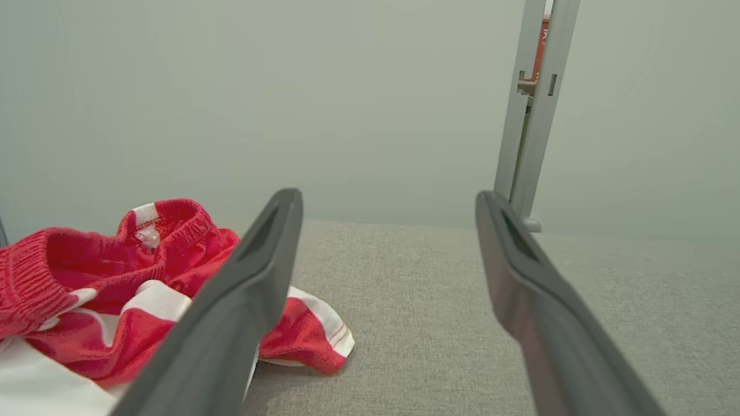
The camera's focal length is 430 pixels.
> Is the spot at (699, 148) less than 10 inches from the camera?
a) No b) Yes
a
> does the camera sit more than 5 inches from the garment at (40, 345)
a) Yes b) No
a
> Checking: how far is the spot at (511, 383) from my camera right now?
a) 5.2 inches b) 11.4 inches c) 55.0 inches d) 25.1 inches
b
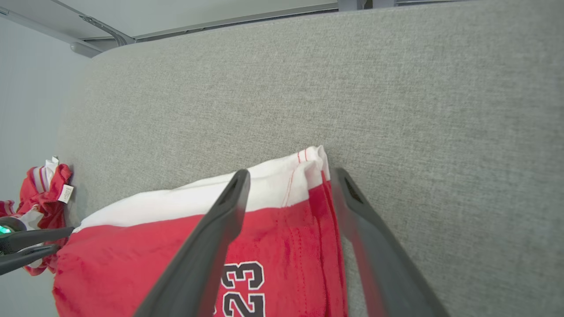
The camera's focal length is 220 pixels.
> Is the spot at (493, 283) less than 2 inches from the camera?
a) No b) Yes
a
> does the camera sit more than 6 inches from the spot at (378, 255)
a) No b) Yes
a
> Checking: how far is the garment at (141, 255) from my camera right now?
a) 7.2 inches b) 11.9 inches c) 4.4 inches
a
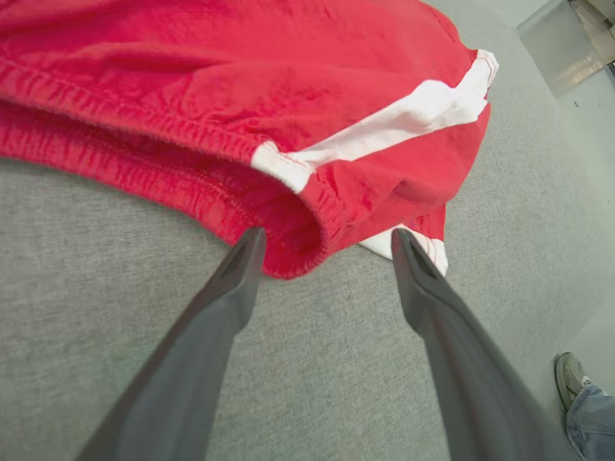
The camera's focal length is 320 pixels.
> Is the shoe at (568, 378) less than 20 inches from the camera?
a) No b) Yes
a
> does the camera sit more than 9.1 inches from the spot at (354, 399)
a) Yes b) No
b
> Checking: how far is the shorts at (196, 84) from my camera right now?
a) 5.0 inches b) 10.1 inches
a
